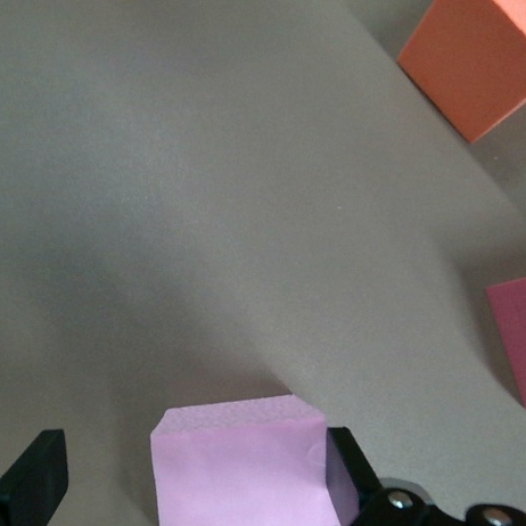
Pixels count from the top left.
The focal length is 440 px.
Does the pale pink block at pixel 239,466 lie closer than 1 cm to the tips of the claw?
no
